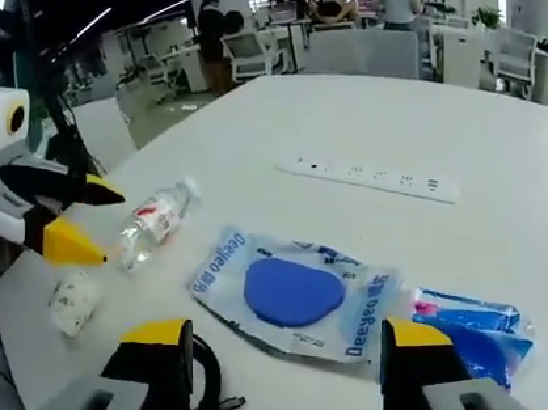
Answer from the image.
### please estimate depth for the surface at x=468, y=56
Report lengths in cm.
The depth is 195.2 cm.

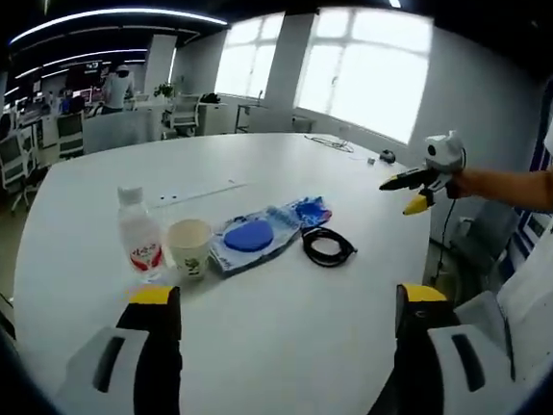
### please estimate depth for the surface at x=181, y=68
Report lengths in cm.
The depth is 461.5 cm.

